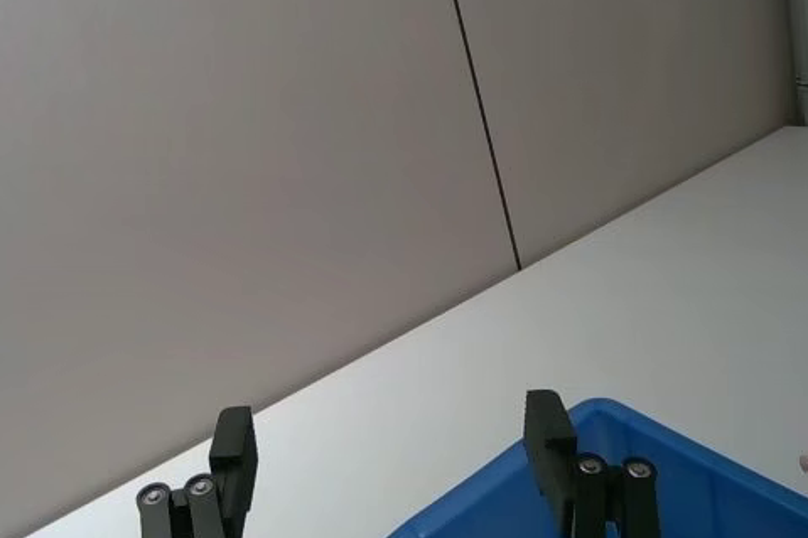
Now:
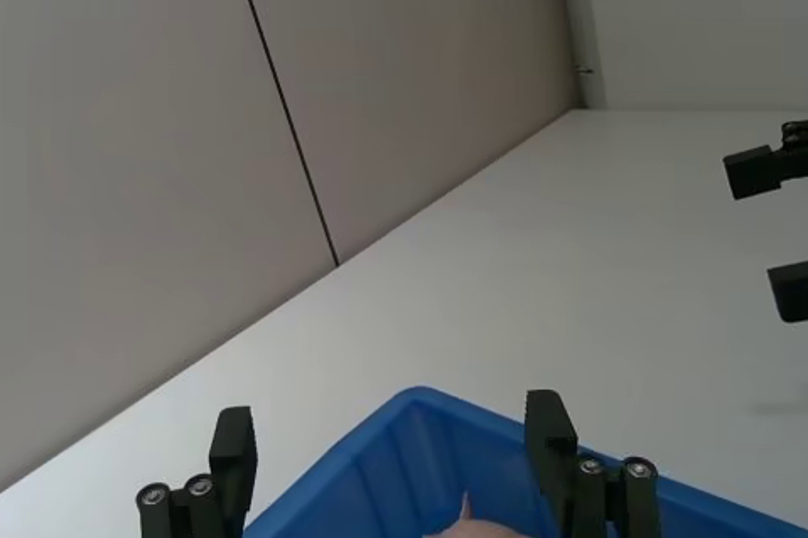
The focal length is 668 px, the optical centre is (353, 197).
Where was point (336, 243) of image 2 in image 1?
[520, 247]
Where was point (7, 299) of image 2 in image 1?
[232, 269]
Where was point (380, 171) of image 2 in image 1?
[570, 178]
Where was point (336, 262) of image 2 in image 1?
[519, 265]
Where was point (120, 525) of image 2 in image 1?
[314, 477]
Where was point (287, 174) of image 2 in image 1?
[479, 176]
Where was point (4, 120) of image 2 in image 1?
[241, 116]
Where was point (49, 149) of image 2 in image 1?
[275, 142]
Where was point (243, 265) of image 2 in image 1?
[431, 259]
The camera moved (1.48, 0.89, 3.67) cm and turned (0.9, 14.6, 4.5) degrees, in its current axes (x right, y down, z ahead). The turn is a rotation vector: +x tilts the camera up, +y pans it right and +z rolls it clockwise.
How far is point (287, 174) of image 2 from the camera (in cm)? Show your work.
Match in image 1: (479, 176)
Lens distortion: small
With the camera's turn undone = (479, 176) rotated by (-0.9, -14.6, -4.5) degrees = (306, 184)
Shift in x = 306 - 287 = 19 px
Pixels from centre = 306 - 353 = -47 px
Depth = (focal length · move right - pixels from centre · move ahead) / shift = (668 · 1.48 - (-47) · 3.67) / 19 = (988.64 - (-172.49)) / 19 = 1161.13 / 19 = 61.1 cm
